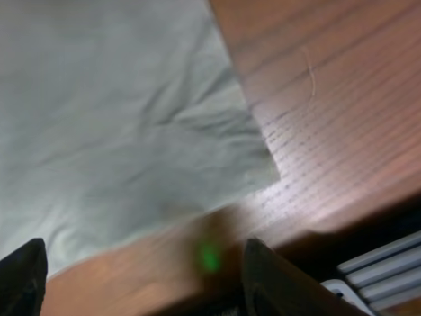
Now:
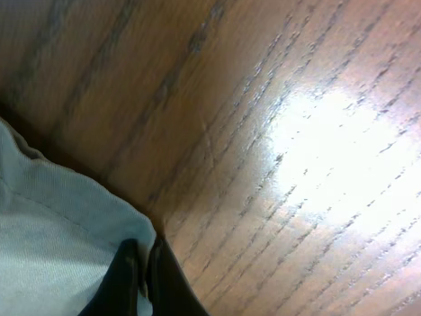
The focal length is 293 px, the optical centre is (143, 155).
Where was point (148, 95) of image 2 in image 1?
[296, 74]
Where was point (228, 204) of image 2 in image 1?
[299, 137]
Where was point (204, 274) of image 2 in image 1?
[266, 173]
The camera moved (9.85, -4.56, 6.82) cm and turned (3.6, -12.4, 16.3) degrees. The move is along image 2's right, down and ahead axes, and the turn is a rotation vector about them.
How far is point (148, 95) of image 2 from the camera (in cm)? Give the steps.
In image 1: (296, 74)
Lens distortion: small
Without the rotation = (296, 74) rotated by (-3.6, 12.4, -16.3) degrees = (351, 30)
Disparity in x = 351 - 148 = 203 px
Pixels from centre = 351 - 143 = 208 px
Depth = (focal length · move right - pixels from centre · move ahead) / disparity = (293 · 9.85 - 208 · 6.82) / 203 = (2886.05 - 1418.56) / 203 = 1467.49 / 203 = 7.2 cm
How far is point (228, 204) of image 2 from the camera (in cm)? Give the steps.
In image 1: (299, 137)
Lens distortion: small
Without the rotation = (299, 137) rotated by (-3.6, 12.4, -16.3) degrees = (379, 95)
Disparity in x = 379 - 228 = 151 px
Pixels from centre = 379 - 143 = 236 px
Depth = (focal length · move right - pixels from centre · move ahead) / disparity = (293 · 9.85 - 236 · 6.82) / 151 = (2886.05 - 1609.52) / 151 = 1276.53 / 151 = 8.5 cm
